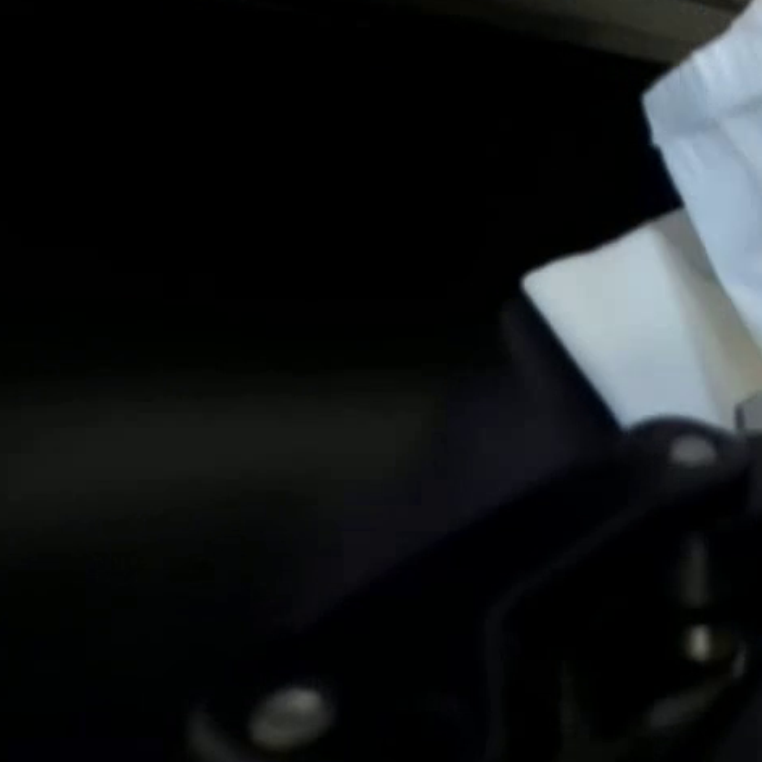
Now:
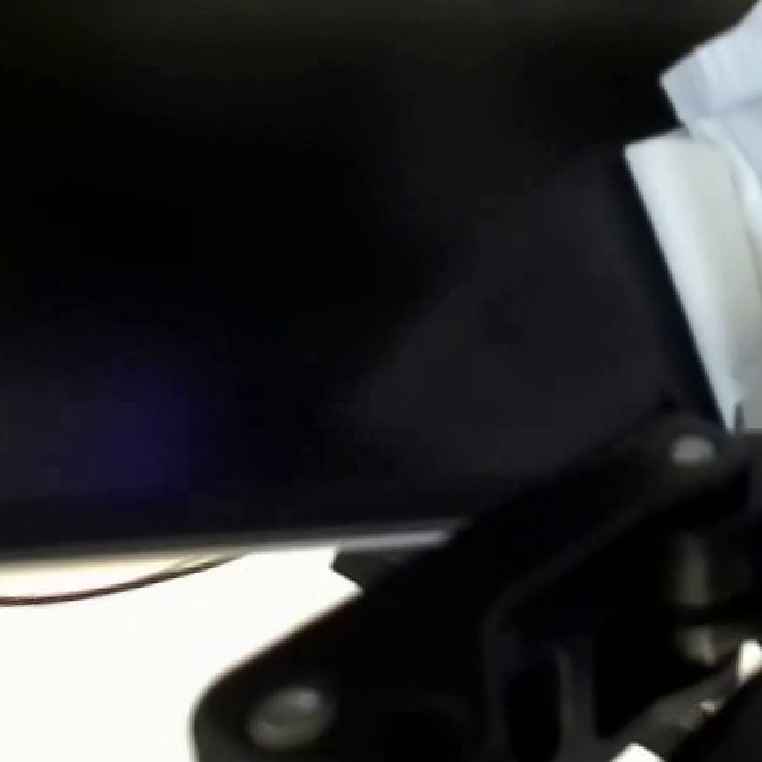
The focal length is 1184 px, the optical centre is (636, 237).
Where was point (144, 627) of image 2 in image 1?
out of view
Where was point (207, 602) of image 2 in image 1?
out of view
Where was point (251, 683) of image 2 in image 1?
on the gripper
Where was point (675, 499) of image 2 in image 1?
on the gripper
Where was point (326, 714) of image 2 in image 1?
on the gripper
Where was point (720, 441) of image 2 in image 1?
on the gripper
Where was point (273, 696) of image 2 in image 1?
on the gripper
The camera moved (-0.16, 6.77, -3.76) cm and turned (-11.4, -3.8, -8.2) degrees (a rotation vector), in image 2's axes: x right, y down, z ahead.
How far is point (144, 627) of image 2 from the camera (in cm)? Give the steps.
Match in image 1: out of view, so can't triangulate
Depth ≈ 47.6 cm
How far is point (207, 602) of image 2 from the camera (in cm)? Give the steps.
Match in image 1: out of view, so can't triangulate
Depth ≈ 48.0 cm
